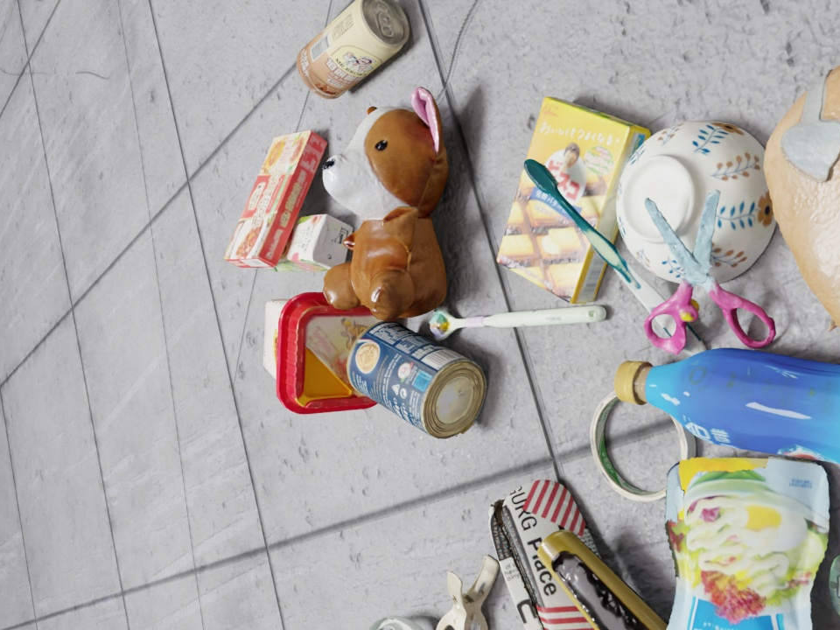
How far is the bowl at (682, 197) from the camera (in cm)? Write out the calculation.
Edge pixels: (720, 121), (720, 282)
True span across the view ≈ 10.8 cm
Span in the image = 282 - 121 = 161 px
Focal length ≈ 800 px
Distance = focal length * true span / span in the image = 800 * 10.8 / 161 = 53.7 cm
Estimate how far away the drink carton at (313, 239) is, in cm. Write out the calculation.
Edge pixels: (274, 269), (352, 228)
True span across the view ≈ 9.5 cm
Span in the image = sqrt((352 - 274)^2 + (269 - 228)^2) = 88 px
Distance = focal length * true span / span in the image = 800 * 9.5 / 88 = 86.4 cm
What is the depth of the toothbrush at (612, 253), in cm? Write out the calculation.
Edge pixels: (533, 159), (687, 354)
True span across the view ≈ 17.9 cm
Span in the image = sqrt((687 - 533)^2 + (354 - 159)^2) = 248 px
Distance = focal length * true span / span in the image = 800 * 17.9 / 248 = 57.7 cm
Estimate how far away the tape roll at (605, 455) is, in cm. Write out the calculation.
Edge pixels: (594, 411), (695, 456)
True span across the view ≈ 8.2 cm
Span in the image = sqrt((695 - 594)^2 + (456 - 411)^2) = 111 px
Distance = focal length * true span / span in the image = 800 * 8.2 / 111 = 59.1 cm
